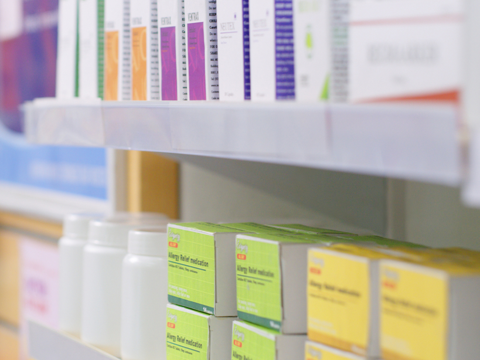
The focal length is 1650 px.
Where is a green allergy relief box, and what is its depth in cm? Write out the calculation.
Pixel: (276, 277)
Edges: (261, 325), (289, 233)
Apparent size = sqrt((289 - 261)**2 + (325 - 233)**2) = 96 px
Actual size ~ 7.0 cm
Distance = focal length * actual size / apparent size = 1650 * 7.0 / 96 = 120.3 cm
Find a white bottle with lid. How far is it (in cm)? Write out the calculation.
Pixel: (107, 278)
Edges: (95, 346), (119, 215)
Apparent size = sqrt((119 - 95)**2 + (346 - 215)**2) = 133 px
Actual size ~ 11.5 cm
Distance = focal length * actual size / apparent size = 1650 * 11.5 / 133 = 142.7 cm
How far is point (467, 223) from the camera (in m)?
1.456
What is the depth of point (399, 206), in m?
1.557
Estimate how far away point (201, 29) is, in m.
1.276
